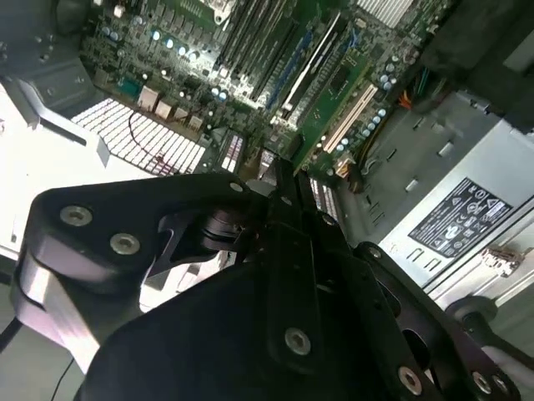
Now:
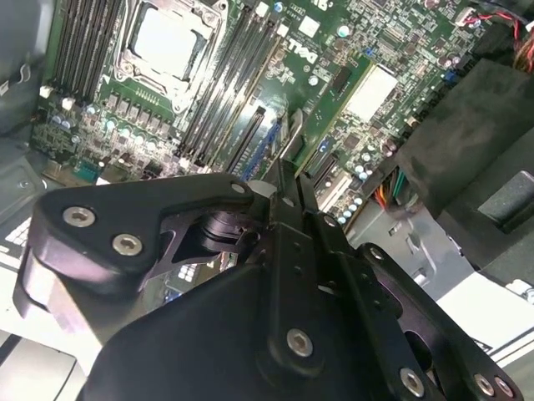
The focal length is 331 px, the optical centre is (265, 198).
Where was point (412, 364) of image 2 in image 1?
on the gripper
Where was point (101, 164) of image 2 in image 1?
[144, 76]
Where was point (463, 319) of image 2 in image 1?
[488, 174]
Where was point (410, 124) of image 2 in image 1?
[432, 31]
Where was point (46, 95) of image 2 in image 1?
[99, 3]
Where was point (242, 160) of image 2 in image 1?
[275, 74]
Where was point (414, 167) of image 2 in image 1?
[439, 56]
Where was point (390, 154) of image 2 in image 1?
[413, 61]
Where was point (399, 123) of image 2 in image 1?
[421, 32]
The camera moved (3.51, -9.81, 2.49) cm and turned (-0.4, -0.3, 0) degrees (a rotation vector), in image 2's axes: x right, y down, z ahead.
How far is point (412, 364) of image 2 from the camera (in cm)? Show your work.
In image 1: it moves with the camera, so can't triangulate
Depth by eye ≈ 7.0 cm
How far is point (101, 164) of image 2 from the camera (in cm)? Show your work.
In image 1: (144, 76)
Lens distortion: small
Corrected for the turn = (144, 76) rotated by (0.4, 0.3, 0) degrees = (146, 74)
Shift in y = 74 - 164 = -90 px
Pixels from centre = 74 - 198 = -124 px
Depth = (focal length * move down - pixels from centre * move ahead) / shift = (331 * (-9.81) - (-124) * 2.49) / (-90) = (-3247.11 - (-308.76)) / (-90) = -2938.35 / (-90) = 32.6 cm
